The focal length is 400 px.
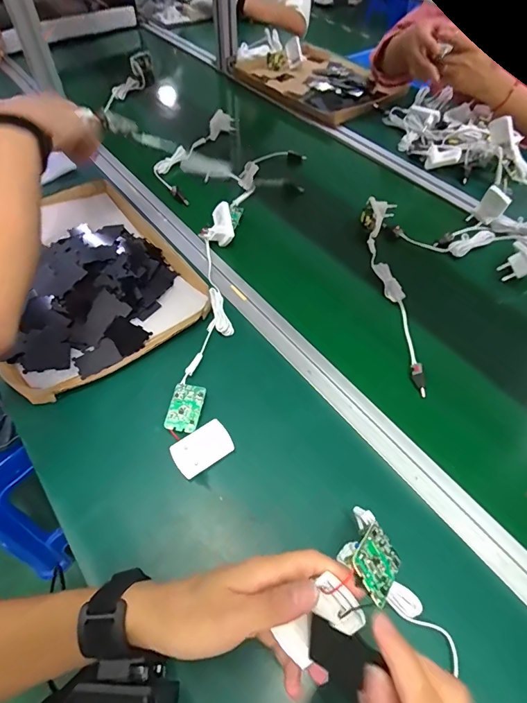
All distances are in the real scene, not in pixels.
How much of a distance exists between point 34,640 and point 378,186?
0.92 metres

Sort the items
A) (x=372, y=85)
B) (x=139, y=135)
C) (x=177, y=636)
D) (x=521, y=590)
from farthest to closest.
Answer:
(x=372, y=85) → (x=139, y=135) → (x=521, y=590) → (x=177, y=636)

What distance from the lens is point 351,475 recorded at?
0.50m

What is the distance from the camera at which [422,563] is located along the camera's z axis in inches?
17.70

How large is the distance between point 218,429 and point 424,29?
87.0 cm

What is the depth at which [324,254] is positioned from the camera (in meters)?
0.68

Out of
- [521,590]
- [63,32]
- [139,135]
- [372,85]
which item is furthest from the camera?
[63,32]

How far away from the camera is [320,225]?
0.71 m

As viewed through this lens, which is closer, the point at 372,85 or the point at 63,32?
the point at 372,85

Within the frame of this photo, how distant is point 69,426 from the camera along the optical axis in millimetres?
456

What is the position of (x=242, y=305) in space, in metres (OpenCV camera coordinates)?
(-0.030, -0.065, 0.563)

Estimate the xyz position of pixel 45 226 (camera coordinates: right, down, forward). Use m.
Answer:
(-0.352, -0.202, 0.649)

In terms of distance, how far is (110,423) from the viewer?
455 millimetres

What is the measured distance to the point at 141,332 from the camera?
0.52 meters

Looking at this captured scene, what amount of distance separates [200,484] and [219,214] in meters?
0.40

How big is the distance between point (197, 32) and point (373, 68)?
2.288ft

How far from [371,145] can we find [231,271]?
0.48 meters

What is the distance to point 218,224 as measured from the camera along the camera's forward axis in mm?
618

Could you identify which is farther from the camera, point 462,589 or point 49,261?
point 49,261

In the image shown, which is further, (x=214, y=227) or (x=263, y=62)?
(x=263, y=62)

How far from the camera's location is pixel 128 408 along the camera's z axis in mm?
461

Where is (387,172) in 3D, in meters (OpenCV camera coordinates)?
(0.265, -0.383, 0.863)

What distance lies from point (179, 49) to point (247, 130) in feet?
1.50
